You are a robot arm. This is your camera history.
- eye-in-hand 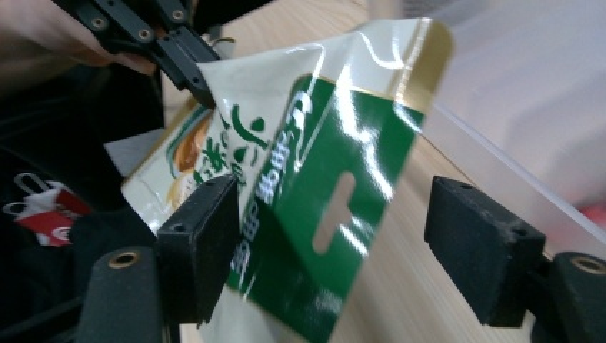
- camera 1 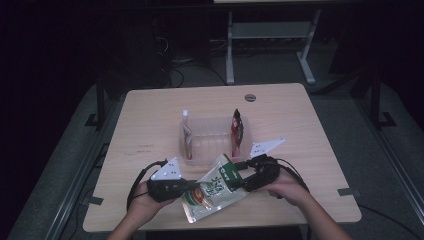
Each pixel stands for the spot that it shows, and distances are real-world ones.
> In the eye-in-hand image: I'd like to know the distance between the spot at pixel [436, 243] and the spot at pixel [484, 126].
The direct distance between the spot at pixel [436, 243] and the spot at pixel [484, 126] works out to 4.6in.
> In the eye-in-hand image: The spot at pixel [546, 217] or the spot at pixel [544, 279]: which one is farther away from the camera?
Between the spot at pixel [544, 279] and the spot at pixel [546, 217], the one that lies farther from the camera is the spot at pixel [546, 217].
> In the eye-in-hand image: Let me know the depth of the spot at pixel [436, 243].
Looking through the camera, the spot at pixel [436, 243] is about 3.7in away.
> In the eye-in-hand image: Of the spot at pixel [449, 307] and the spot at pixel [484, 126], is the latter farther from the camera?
Yes
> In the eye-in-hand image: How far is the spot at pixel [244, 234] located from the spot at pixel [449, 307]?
Taking depth into account, the spot at pixel [244, 234] and the spot at pixel [449, 307] are 4.4in apart.
